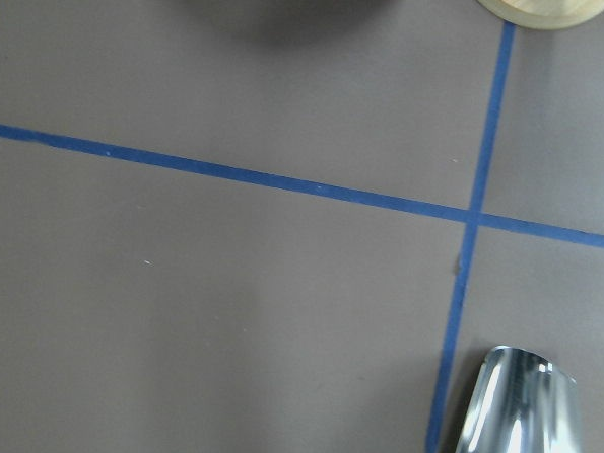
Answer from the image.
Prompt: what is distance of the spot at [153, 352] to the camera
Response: Approx. 0.355 meters.

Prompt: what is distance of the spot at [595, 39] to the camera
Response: Approx. 0.367 meters.

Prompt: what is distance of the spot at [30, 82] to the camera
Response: Approx. 0.357 meters.

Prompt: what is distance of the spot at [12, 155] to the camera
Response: Approx. 0.356 meters.

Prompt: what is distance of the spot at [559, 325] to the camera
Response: Approx. 0.362 meters.

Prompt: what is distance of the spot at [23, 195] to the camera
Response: Approx. 0.355 meters.

